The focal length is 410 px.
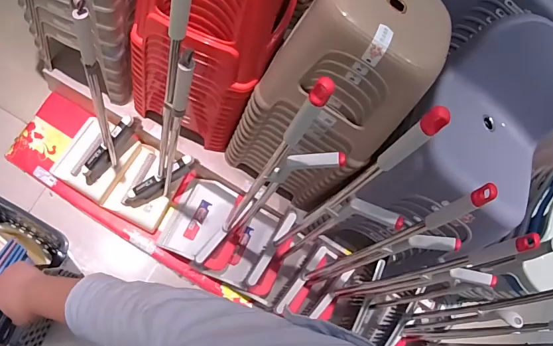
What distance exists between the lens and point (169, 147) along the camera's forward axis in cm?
95.4

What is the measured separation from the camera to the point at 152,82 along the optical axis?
111.1 cm

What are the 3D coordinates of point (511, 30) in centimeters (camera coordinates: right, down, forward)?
(61.0, -34.6, 86.4)

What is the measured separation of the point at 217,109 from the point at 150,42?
0.265 meters

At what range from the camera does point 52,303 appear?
43.0 centimetres

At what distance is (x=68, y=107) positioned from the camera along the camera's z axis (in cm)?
140.9

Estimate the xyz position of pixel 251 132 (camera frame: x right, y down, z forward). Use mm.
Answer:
(-67, -108, 1105)

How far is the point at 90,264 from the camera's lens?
4.222 feet

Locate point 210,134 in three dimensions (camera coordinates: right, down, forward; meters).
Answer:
(-0.203, -0.119, 1.251)

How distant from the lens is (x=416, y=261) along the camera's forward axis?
118.1 cm

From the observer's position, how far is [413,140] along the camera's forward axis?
20.41 inches

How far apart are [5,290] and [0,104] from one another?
1230mm

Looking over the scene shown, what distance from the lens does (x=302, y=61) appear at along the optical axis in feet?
2.768

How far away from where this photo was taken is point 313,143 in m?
1.011

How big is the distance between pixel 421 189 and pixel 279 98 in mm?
386

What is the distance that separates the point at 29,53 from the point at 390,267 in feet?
5.142

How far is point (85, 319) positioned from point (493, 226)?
87.8cm
